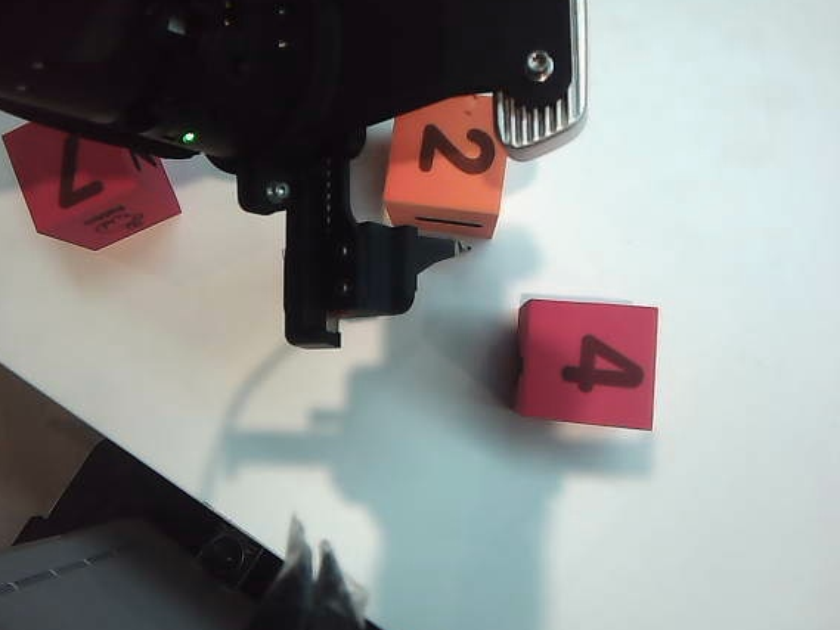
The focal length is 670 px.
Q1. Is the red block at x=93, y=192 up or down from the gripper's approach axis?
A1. down

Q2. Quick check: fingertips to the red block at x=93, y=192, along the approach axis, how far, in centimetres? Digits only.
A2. 22.0

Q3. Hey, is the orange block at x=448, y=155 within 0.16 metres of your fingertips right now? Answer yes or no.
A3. No.

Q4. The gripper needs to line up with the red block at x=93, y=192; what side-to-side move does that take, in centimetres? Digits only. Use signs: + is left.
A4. 12.2

